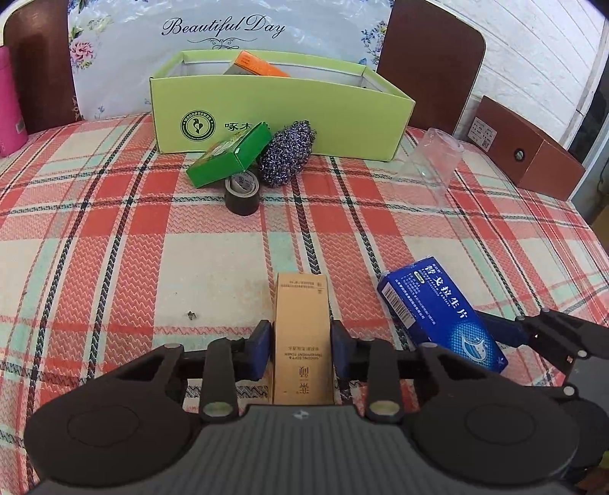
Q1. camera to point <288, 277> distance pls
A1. 158 mm

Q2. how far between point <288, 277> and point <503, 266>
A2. 249 mm

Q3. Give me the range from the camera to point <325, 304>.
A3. 149 mm

